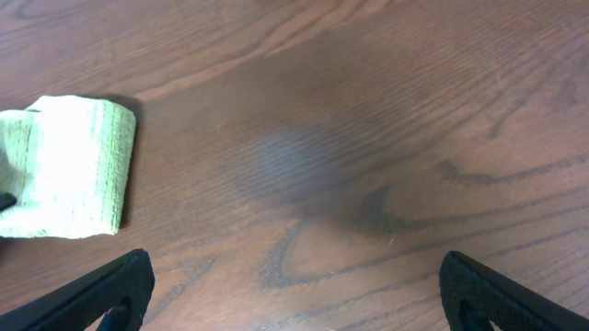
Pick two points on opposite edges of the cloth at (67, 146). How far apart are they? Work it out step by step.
Physical span ≈ 13.5 cm
Edges: (67, 96), (67, 237)
Span in the image = 237 - 96 = 141 px
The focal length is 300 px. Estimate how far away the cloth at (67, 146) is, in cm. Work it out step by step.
Depth = focal length × physical span / span in the image = 300 × 13.5 / 141 = 28.7 cm
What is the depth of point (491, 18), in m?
0.301
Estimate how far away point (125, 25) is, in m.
0.376
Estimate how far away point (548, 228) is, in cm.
22.5
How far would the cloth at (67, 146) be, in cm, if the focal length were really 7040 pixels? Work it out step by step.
Depth = focal length × physical span / span in the image = 7040 × 13.5 / 141 = 674.0 cm
